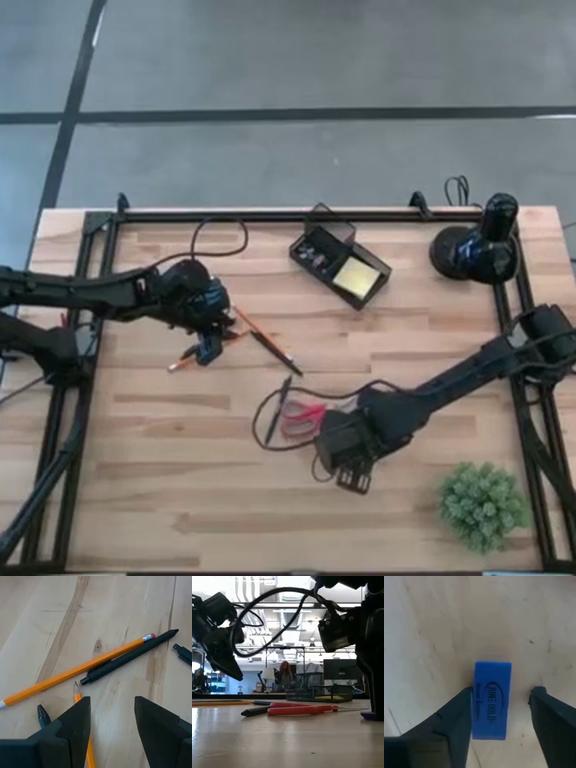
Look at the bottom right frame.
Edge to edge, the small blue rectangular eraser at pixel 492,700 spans 1.7 centimeters.
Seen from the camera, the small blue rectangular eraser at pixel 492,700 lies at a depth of 9.2 centimeters.
